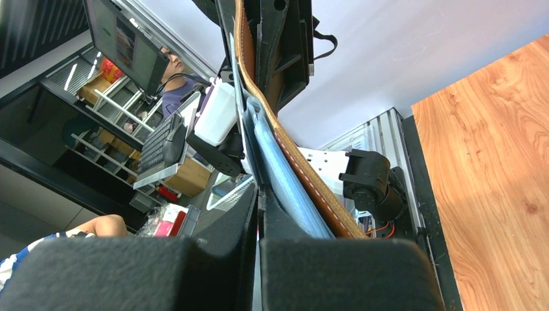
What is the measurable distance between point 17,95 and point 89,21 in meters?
3.912

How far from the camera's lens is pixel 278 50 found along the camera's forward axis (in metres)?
0.195

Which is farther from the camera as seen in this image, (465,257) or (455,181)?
(455,181)

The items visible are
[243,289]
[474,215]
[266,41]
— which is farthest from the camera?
[474,215]

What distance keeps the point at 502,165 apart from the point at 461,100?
192 millimetres

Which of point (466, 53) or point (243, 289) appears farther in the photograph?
point (466, 53)

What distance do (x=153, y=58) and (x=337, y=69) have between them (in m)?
0.427

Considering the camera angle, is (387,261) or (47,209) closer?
(387,261)

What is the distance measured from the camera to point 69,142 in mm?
4040

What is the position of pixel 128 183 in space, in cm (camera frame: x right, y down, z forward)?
(-229.6, 46.7, 443.9)

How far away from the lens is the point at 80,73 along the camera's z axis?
411.9cm

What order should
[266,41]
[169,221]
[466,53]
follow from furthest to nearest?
[169,221] → [466,53] → [266,41]

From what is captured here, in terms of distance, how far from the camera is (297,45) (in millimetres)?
202

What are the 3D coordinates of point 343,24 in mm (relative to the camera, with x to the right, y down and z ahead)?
(157, -284, 609)

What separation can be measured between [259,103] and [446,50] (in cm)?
65.4

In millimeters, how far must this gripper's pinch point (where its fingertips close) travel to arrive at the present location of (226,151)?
384

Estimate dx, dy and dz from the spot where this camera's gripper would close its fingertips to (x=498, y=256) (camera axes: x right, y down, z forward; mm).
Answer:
(308, 117, 218)

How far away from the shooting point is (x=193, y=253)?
0.126ft

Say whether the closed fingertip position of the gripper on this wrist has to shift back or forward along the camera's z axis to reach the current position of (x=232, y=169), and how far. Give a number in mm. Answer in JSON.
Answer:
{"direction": "forward", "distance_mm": 389}

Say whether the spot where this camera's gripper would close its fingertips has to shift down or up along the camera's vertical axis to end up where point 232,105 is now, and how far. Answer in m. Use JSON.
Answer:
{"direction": "up", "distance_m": 0.091}

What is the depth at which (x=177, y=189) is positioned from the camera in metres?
4.340

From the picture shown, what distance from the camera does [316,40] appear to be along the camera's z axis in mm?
643

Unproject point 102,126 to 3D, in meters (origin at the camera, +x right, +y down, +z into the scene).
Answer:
(-2.502, -0.411, 4.088)

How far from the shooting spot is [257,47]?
176mm

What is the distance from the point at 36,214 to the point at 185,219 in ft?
6.487

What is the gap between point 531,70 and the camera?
49.7 centimetres

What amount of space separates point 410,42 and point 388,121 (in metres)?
0.191
